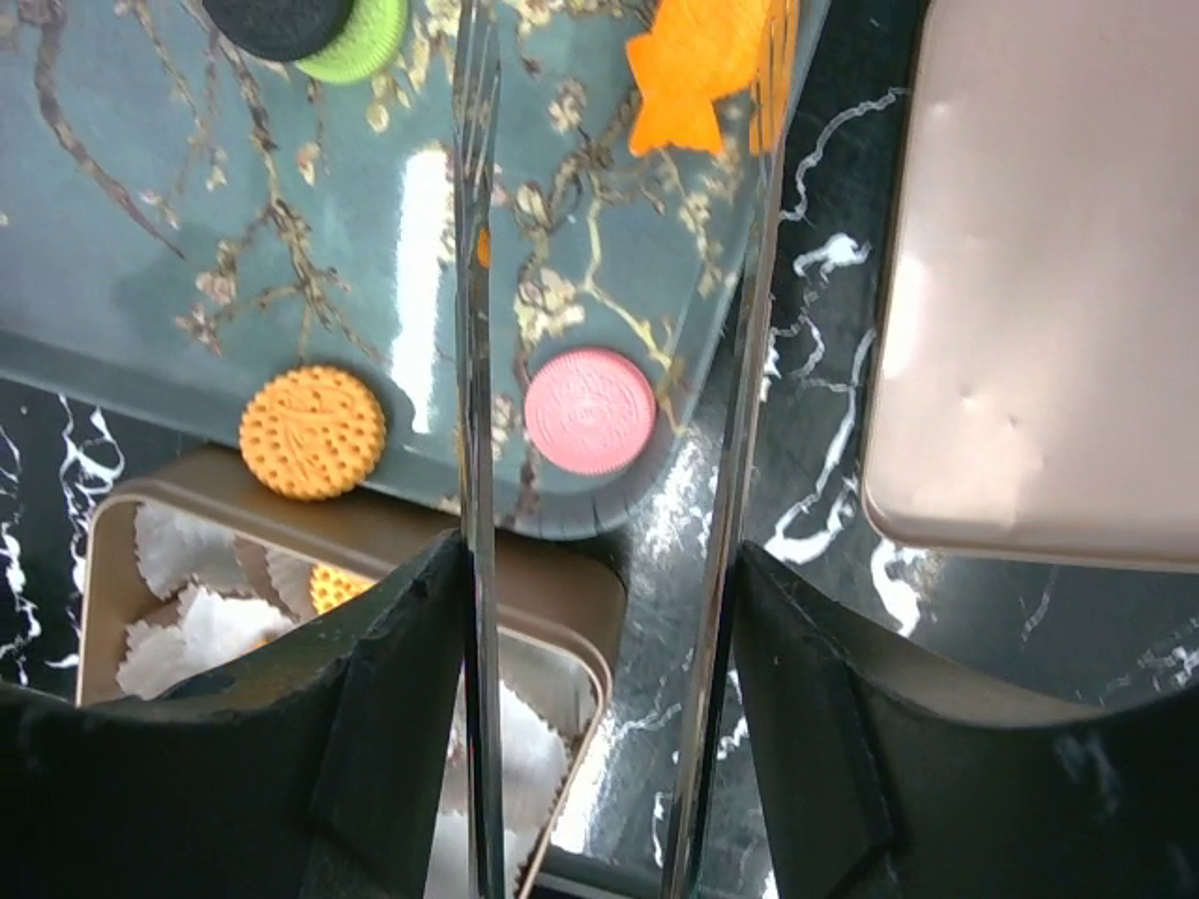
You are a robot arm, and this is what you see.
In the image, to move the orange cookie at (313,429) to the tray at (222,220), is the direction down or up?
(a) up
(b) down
a

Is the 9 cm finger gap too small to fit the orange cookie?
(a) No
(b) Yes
a

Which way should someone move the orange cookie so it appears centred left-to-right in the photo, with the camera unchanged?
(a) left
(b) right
b

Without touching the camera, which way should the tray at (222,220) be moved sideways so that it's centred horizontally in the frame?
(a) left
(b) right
b

